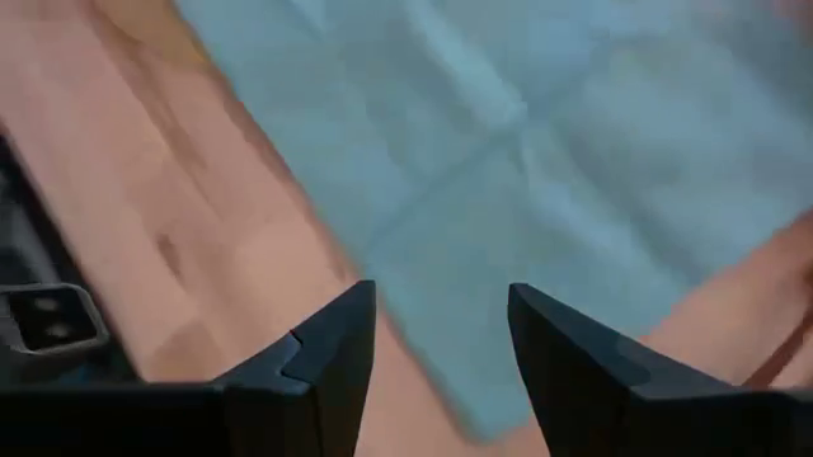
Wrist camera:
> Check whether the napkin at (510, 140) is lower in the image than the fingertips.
Nope.
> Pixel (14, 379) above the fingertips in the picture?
Nope.
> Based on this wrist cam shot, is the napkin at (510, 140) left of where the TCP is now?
Nope.
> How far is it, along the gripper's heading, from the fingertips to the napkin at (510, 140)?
11.0 centimeters.
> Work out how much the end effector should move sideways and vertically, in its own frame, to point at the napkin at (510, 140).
Right by 4.0 centimeters, up by 2.6 centimeters.
